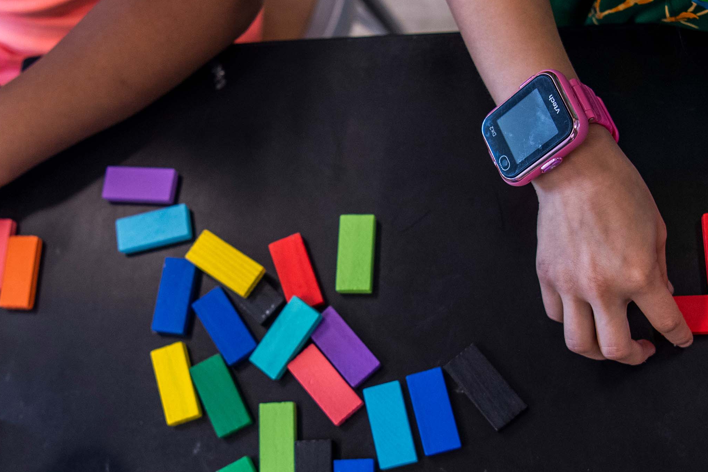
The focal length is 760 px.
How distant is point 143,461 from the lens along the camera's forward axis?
2.20 ft

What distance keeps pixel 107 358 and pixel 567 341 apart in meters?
0.42

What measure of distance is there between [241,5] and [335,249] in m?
0.29

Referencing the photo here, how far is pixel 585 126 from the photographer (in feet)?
1.99

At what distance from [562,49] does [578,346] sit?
0.26m

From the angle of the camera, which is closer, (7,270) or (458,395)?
(458,395)

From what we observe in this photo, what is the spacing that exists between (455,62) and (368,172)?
0.45 ft

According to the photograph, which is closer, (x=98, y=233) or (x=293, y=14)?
(x=98, y=233)

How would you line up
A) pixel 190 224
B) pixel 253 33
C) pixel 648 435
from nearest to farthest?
pixel 648 435 → pixel 190 224 → pixel 253 33

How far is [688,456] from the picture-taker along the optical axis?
1.94ft

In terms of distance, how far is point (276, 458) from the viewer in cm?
64

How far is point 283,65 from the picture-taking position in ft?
2.57

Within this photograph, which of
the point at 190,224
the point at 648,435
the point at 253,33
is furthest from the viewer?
the point at 253,33

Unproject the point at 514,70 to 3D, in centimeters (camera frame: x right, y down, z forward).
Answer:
(14, -14, 66)

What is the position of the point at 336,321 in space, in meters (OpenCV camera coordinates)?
(-0.02, 0.08, 0.67)

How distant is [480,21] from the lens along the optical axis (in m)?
0.67

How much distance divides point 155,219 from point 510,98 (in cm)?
35

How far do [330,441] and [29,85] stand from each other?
1.54ft

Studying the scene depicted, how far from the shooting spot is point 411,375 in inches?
25.6

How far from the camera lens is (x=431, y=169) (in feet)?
2.34

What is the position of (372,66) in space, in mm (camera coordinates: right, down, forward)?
(19, -163, 762)

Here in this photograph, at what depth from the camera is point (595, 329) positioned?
61cm
